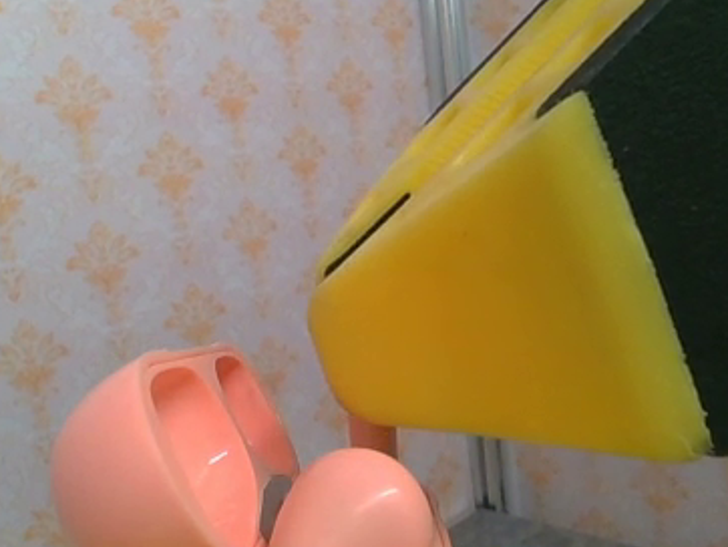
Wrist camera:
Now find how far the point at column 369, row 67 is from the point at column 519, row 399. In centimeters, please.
roughly 75.8 cm
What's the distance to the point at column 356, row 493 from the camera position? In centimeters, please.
Estimated at 7.6 cm.
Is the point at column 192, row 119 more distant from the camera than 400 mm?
Yes
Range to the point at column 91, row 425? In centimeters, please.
The camera is 7.3 cm from the point at column 91, row 425.
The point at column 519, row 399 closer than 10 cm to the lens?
Yes
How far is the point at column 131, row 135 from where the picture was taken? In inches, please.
Depth: 24.3 in.
